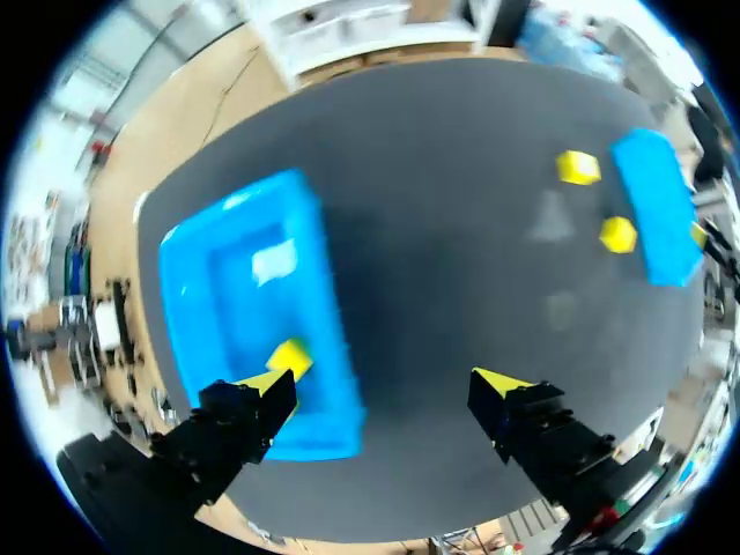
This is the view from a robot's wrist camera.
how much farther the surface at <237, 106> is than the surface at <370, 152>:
77.9 centimetres
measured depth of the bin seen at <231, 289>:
23.7 centimetres
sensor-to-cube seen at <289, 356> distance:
20.9 centimetres
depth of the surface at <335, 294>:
22.9 centimetres
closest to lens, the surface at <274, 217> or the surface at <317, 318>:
the surface at <317, 318>
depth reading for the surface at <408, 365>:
22.5 centimetres
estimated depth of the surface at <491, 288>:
22.0 centimetres
